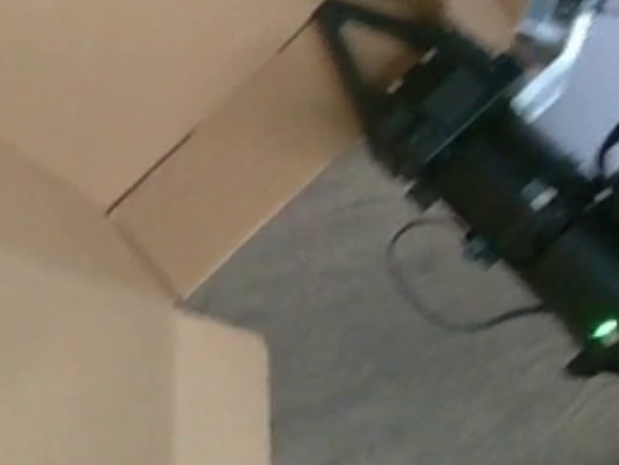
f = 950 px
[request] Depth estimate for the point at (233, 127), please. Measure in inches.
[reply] It's 17.8 in away.
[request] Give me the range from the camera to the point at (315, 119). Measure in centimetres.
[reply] It's 45.4 cm away.
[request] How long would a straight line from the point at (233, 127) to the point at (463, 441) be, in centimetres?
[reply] 30.7 cm
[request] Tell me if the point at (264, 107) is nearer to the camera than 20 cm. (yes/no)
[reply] No
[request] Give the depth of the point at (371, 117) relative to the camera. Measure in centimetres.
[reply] Approximately 43.6 cm.
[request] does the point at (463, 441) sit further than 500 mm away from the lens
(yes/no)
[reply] Yes
